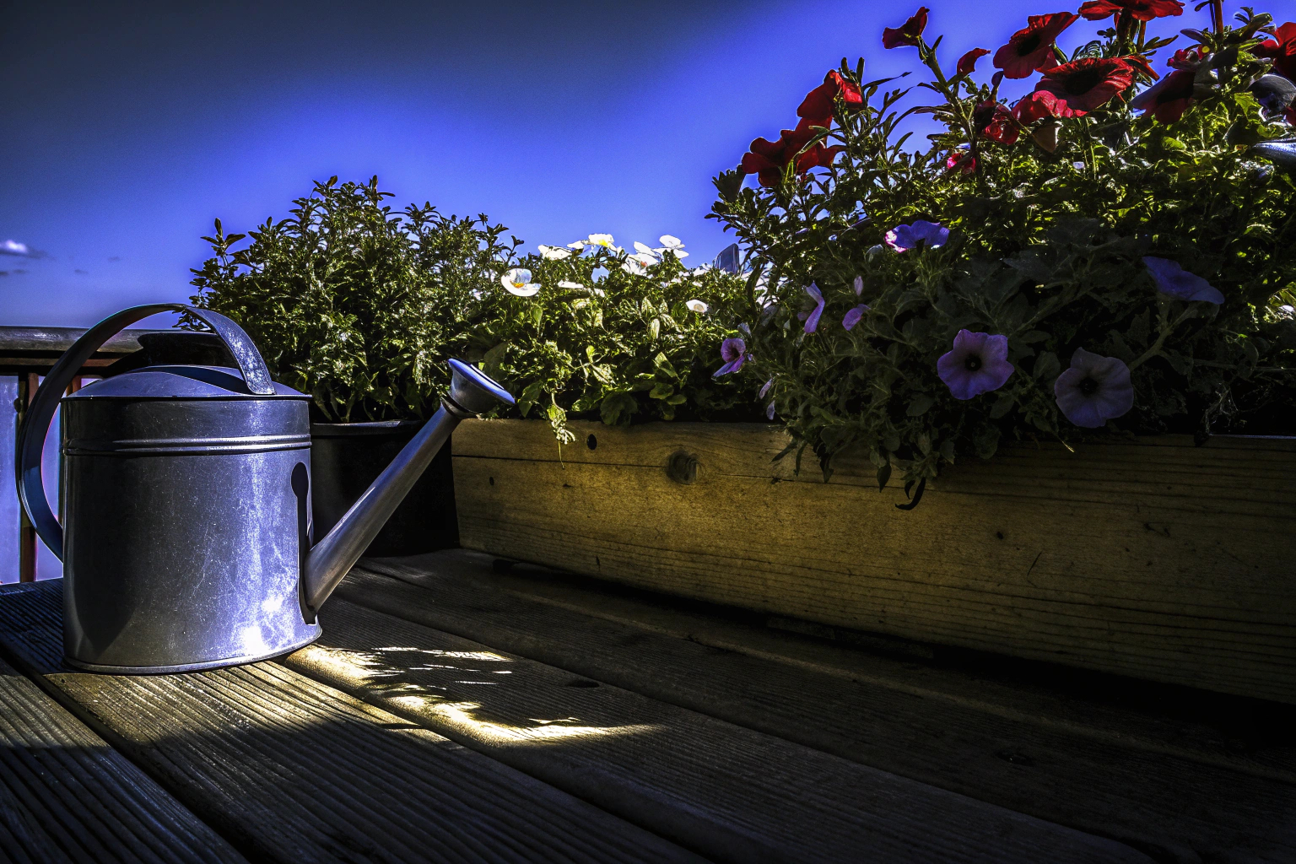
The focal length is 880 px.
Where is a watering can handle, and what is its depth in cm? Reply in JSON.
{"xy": [67, 373], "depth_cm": 70.6}
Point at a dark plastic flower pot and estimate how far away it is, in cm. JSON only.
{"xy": [362, 467], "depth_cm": 105.3}
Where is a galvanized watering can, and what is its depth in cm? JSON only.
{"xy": [200, 505], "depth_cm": 65.5}
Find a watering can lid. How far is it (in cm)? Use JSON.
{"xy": [178, 384], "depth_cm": 66.5}
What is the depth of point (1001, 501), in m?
0.647
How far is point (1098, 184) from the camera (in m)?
0.625
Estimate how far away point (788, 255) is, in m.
0.724
